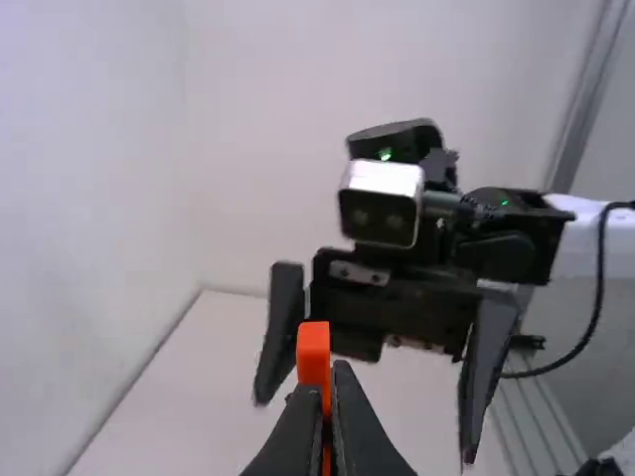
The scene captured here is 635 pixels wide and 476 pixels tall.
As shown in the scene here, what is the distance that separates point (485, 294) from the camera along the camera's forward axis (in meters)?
0.208

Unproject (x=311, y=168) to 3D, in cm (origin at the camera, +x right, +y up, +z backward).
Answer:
(-1.3, 15.5, -87.9)

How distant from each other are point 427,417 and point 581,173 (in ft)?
1.880

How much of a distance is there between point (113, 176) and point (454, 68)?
64.8 centimetres

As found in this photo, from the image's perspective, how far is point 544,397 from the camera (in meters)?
0.732

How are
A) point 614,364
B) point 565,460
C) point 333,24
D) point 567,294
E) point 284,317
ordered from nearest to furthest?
point 284,317, point 565,460, point 333,24, point 567,294, point 614,364

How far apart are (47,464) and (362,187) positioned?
639 mm

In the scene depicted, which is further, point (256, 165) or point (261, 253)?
point (261, 253)

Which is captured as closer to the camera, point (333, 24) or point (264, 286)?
point (333, 24)

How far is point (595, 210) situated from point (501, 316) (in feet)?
0.512

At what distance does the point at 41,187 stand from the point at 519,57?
81.4 centimetres

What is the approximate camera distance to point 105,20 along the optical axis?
56.8 centimetres

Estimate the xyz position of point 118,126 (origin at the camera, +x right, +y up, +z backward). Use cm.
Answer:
(-31.5, 17.7, -62.6)

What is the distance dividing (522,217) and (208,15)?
751mm

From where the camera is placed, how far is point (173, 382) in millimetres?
744

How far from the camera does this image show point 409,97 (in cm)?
79.0

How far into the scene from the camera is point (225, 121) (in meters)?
0.859

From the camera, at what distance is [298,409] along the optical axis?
0.070 meters

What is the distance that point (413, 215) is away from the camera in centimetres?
18.2

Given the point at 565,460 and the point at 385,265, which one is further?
the point at 565,460

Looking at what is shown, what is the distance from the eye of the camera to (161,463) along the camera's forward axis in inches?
23.44

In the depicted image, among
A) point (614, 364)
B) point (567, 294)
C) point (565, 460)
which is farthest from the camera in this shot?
point (614, 364)

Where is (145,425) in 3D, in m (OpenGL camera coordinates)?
(-0.288, -0.314, -0.656)
